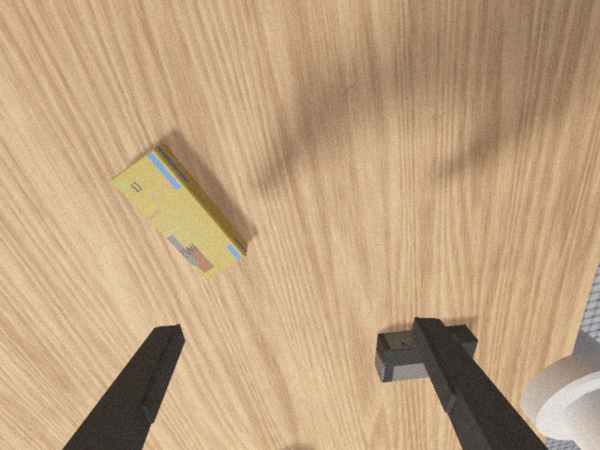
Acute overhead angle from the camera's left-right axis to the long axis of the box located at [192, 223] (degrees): 58 degrees
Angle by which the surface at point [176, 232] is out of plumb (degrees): 90 degrees
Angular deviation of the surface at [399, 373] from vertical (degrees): 90 degrees
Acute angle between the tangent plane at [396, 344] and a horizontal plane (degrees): 89 degrees
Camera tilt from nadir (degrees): 25 degrees
